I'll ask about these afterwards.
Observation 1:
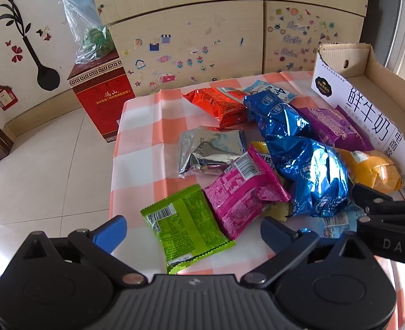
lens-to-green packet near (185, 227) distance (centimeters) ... 19.7
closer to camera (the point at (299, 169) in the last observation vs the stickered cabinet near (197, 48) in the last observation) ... point at (299, 169) in the last observation
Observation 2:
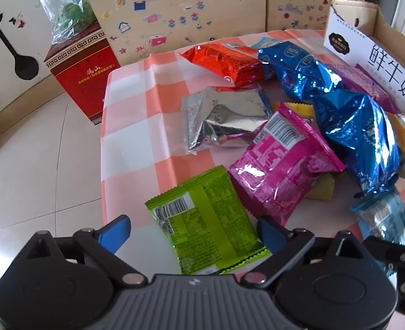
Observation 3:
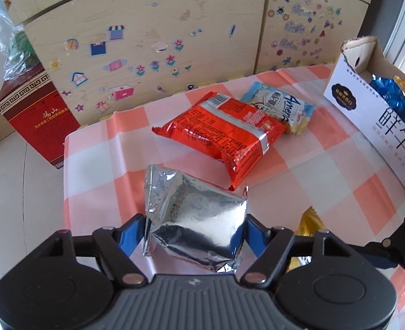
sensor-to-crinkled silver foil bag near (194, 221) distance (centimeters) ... 12.2
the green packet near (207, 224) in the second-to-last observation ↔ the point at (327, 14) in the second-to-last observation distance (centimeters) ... 44.4
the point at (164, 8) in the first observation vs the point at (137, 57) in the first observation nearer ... point at (164, 8) in the first observation
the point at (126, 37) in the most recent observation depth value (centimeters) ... 17.6
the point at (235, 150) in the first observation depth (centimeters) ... 23.1
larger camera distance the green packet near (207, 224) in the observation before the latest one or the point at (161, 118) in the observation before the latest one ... point at (161, 118) in the observation before the latest one
